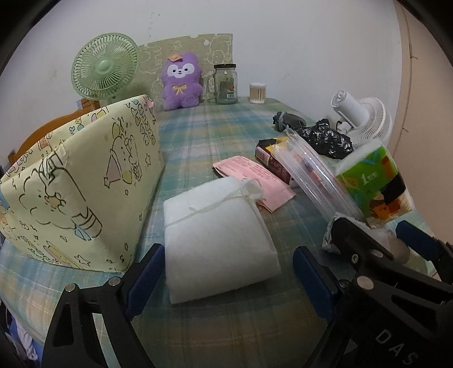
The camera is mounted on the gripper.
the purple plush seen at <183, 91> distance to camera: 46.7cm
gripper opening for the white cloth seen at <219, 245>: 6.8cm
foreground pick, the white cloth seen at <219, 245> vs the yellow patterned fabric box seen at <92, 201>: the yellow patterned fabric box
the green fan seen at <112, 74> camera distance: 31.1cm
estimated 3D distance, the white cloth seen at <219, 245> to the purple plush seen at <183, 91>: 53.8cm
